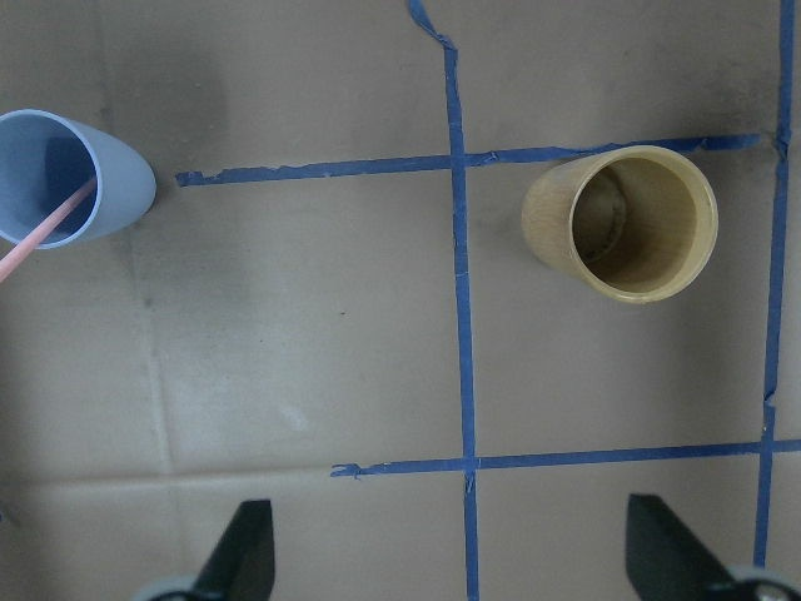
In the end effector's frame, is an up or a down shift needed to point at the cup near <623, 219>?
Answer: up
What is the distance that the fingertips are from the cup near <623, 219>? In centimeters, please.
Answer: 31.8 cm
